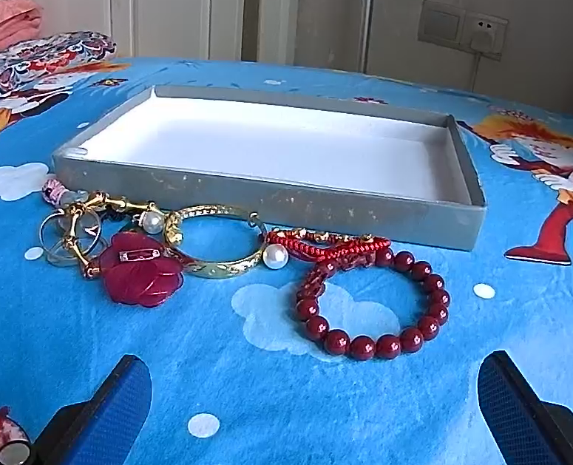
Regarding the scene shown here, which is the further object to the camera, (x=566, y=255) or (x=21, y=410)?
(x=566, y=255)

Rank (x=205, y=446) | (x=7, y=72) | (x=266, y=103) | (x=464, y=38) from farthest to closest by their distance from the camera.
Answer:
(x=464, y=38), (x=7, y=72), (x=266, y=103), (x=205, y=446)

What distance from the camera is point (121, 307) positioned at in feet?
0.714

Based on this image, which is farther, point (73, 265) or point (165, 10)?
point (165, 10)

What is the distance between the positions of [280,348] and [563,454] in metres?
0.146

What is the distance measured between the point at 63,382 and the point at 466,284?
0.700 feet

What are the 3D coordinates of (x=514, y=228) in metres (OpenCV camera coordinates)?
(0.160, -0.004, 0.293)

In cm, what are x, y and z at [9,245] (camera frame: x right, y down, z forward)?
(-17.9, 0.8, 25.5)

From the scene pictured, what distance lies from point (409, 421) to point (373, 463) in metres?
0.025

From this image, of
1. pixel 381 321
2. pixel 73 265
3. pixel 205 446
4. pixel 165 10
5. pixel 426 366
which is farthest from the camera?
pixel 165 10

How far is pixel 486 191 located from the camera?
0.337m

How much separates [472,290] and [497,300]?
0.63 inches

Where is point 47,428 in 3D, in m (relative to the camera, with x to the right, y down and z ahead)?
(-0.049, 0.039, 0.078)

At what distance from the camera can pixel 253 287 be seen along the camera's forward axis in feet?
0.768

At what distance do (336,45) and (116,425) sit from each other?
0.943 m

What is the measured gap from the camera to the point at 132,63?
0.588 meters

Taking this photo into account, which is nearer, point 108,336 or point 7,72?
point 108,336

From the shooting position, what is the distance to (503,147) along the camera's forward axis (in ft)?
1.380

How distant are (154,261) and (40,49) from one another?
81.8 centimetres

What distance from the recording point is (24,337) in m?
0.194

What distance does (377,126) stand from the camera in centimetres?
39.8

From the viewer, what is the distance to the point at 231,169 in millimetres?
336

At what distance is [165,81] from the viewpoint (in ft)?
1.741
